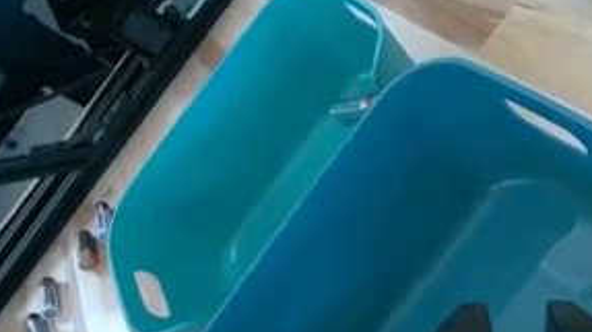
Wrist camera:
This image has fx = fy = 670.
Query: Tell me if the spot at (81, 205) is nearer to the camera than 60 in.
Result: Yes
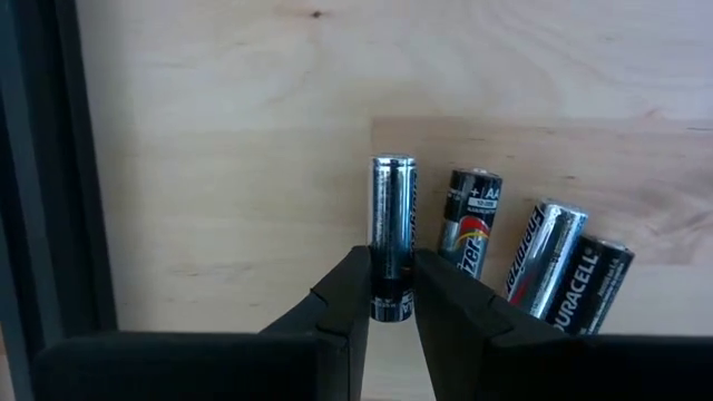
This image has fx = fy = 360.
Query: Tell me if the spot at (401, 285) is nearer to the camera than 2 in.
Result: No
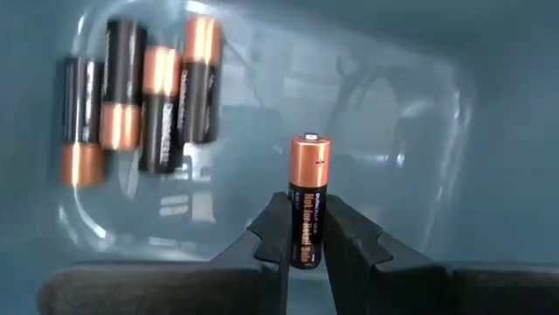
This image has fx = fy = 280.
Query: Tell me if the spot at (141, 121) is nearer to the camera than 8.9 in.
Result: Yes
